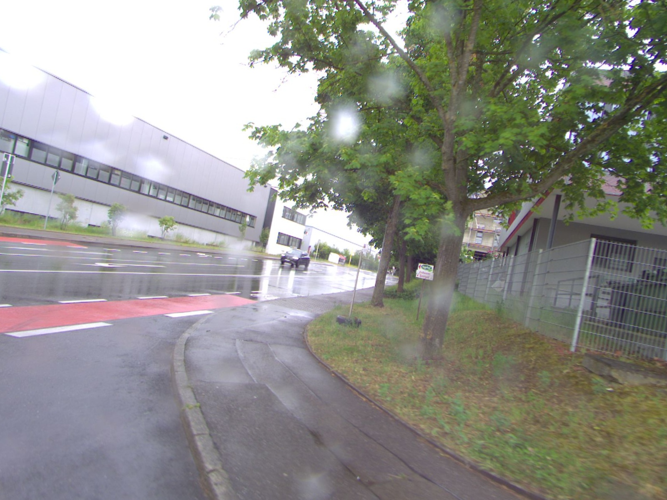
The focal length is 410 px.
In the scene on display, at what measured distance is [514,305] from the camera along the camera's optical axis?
370 inches

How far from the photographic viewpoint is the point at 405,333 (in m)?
9.85

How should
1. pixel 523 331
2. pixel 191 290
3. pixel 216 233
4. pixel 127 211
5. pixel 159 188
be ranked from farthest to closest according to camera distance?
pixel 216 233
pixel 159 188
pixel 127 211
pixel 191 290
pixel 523 331

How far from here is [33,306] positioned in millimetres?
7045

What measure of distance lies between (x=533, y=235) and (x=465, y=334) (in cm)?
1115

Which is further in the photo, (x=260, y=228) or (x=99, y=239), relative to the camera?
(x=260, y=228)

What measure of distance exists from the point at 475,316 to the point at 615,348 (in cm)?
417

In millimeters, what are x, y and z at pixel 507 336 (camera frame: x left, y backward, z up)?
(-3194, -7535, -1530)

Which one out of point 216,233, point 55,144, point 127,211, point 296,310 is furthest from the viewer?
point 216,233

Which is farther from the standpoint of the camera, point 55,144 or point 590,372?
point 55,144

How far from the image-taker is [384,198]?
15.8 metres

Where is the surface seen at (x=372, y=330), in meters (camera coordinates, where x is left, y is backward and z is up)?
(-0.87, -9.10, -1.72)

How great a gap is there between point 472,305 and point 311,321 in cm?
539

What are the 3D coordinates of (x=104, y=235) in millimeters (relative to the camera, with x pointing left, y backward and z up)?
(15657, -28066, 945)

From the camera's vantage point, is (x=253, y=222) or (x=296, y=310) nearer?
(x=296, y=310)

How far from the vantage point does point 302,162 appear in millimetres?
6050

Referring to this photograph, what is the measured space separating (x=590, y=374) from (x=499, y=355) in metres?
1.14

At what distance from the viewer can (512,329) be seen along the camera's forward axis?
809 centimetres

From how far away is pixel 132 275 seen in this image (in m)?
13.4

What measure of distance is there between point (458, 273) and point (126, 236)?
96.2 ft

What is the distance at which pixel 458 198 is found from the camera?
20.3ft

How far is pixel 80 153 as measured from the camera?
1197 inches

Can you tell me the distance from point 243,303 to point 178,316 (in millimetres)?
3779
